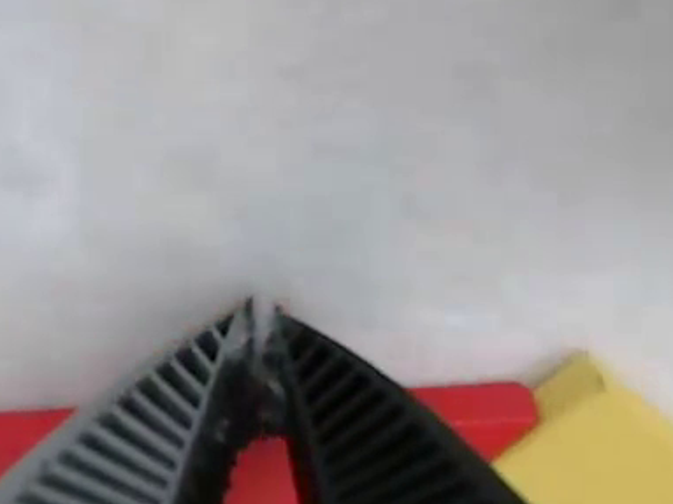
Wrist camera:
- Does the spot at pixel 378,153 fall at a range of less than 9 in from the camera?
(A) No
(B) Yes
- (B) Yes
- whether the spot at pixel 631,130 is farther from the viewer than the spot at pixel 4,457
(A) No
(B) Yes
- (A) No
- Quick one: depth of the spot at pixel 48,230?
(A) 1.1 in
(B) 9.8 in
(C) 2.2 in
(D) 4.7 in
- (D) 4.7 in
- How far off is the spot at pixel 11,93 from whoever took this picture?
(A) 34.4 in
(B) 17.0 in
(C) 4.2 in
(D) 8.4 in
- (C) 4.2 in
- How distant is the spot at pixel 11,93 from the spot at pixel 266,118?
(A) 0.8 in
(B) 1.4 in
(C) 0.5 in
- (B) 1.4 in
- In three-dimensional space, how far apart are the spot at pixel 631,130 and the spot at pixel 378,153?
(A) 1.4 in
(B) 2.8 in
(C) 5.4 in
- (A) 1.4 in
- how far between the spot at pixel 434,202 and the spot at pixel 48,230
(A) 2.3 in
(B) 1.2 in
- (A) 2.3 in
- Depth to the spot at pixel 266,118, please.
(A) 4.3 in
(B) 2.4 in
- (A) 4.3 in
